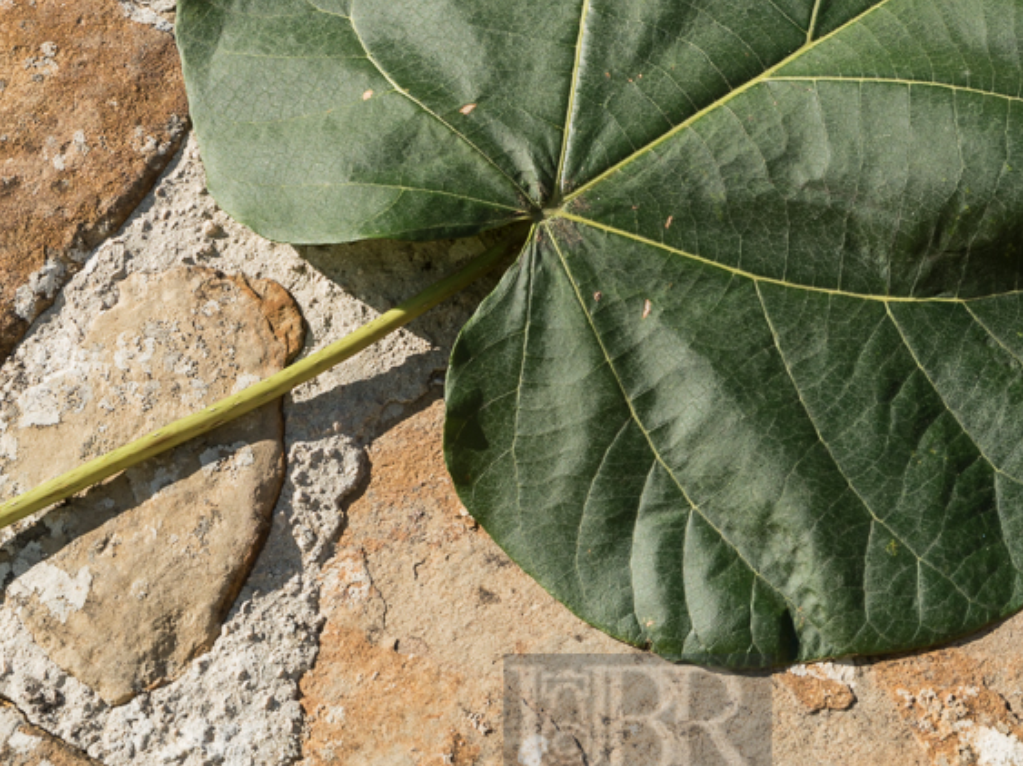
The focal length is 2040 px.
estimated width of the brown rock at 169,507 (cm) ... 6.8
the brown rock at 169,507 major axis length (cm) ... 11.0
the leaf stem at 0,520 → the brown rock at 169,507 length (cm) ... 4.2
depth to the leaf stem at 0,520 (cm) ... 50.0
